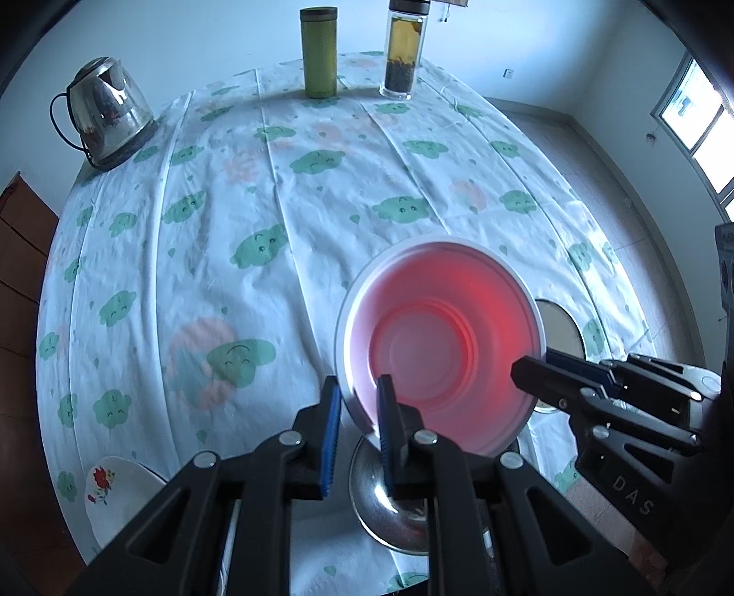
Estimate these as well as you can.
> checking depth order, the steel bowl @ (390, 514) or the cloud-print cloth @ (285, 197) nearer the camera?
The steel bowl.
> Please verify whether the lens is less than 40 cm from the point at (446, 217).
Yep.
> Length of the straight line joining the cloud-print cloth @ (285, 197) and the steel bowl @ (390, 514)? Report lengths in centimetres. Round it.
Approx. 33 cm.
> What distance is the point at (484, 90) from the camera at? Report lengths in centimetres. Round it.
Approx. 163 cm.
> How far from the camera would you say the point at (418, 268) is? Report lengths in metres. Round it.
Approx. 0.15 m.
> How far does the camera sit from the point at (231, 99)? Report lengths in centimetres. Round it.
Approx. 39 cm.
